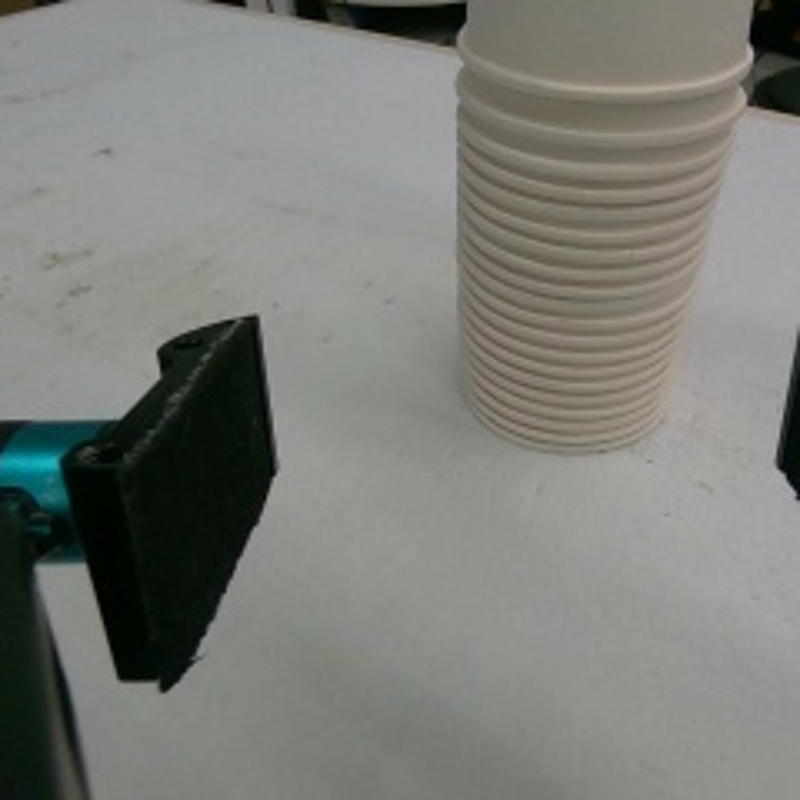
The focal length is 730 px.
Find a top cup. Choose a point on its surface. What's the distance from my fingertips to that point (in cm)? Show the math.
Where the fingertips would meet: at (526, 441), depth ≈ 11.2 cm
Top cup: at (618, 51), depth ≈ 15.0 cm
Ahead = object depth − fingertip depth = 15.0 − 11.2 = 3.8 cm
Right of the fingertips ≈ 2.2 cm
Down from the fingertips ≈ -7.9 cm
Distance = √(ahead² + right² + down²) = √(3.8² + 2.2² + (-7.9)²) = 9.0 cm
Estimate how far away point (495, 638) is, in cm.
17.9
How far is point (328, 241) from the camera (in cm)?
32.2
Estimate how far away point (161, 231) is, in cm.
33.0
